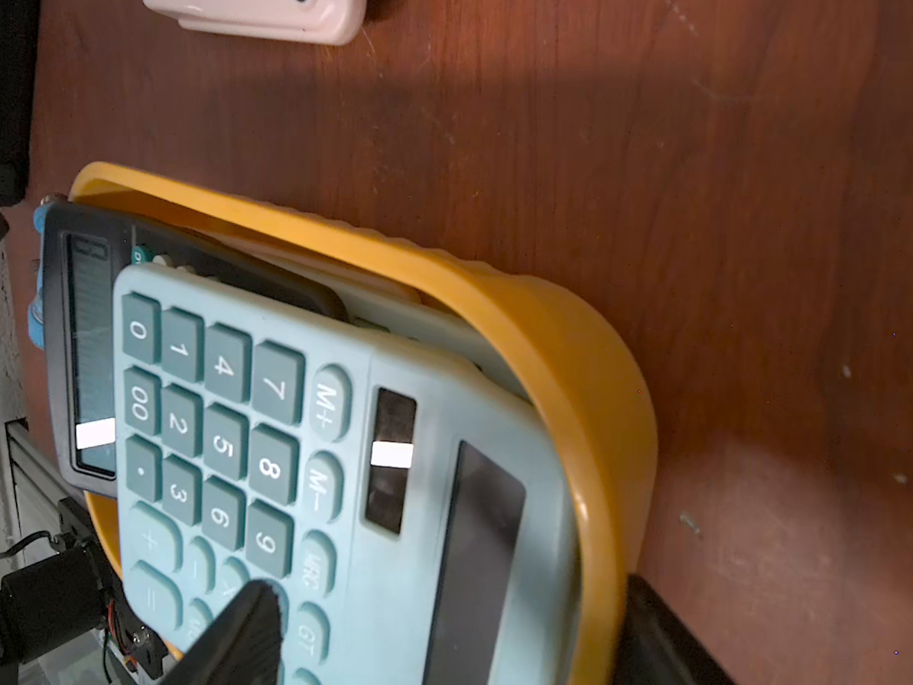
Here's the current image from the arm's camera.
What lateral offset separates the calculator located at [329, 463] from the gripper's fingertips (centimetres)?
2.8 cm to the left
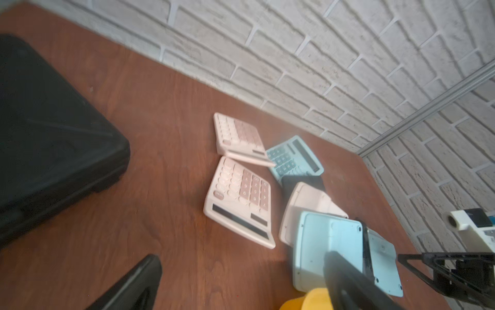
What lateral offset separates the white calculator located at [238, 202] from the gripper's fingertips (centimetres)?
0.9 cm to the left
